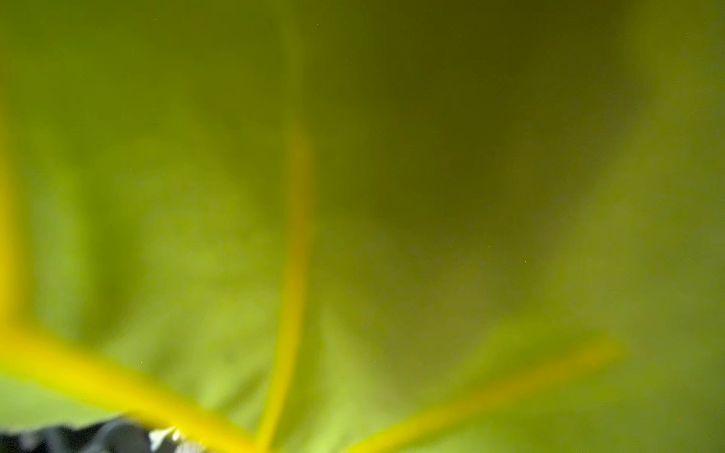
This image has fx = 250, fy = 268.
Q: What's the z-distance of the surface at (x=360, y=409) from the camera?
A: 2.6 inches.
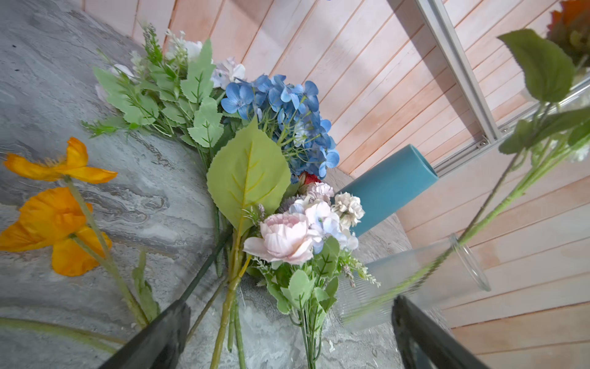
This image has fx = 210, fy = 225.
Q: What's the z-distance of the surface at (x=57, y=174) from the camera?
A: 5.9 inches.
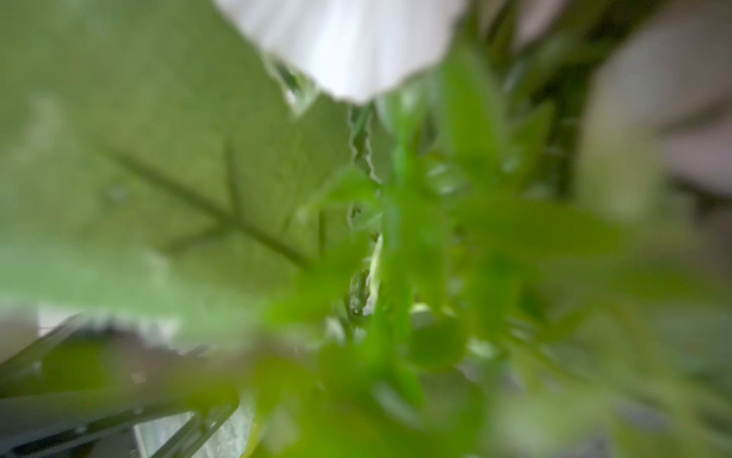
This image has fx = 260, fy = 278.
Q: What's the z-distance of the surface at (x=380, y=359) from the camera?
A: 3.3 inches.
